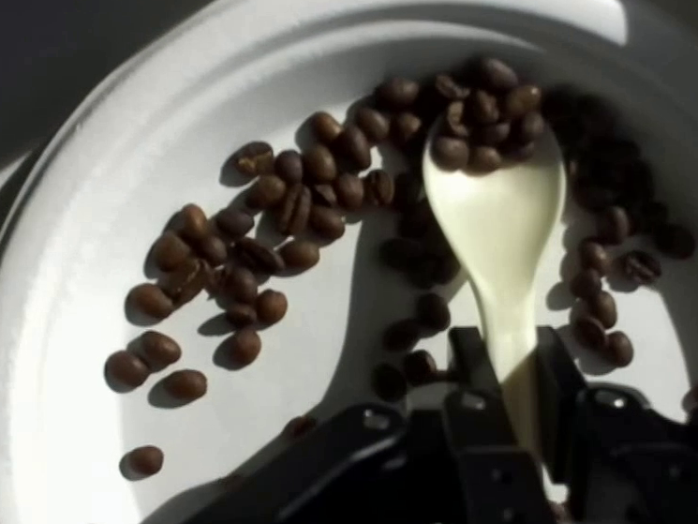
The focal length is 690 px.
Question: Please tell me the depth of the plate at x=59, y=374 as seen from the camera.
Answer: 0.170 metres

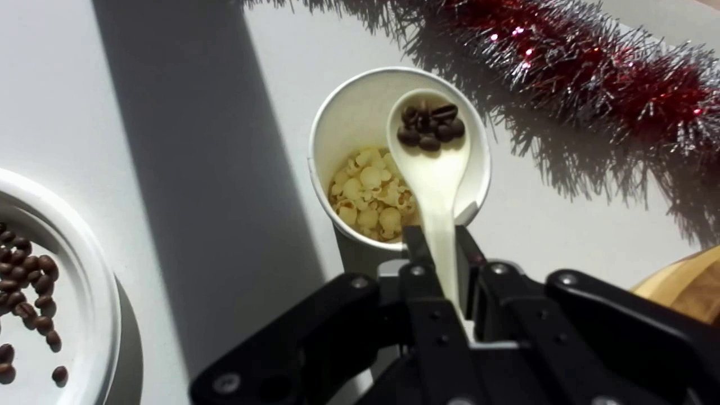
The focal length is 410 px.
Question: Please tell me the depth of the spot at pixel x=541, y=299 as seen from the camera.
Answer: 0.104 metres

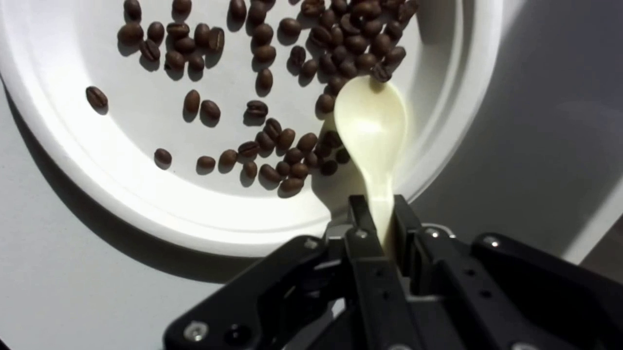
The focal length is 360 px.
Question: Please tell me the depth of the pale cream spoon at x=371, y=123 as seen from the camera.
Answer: 0.176 metres

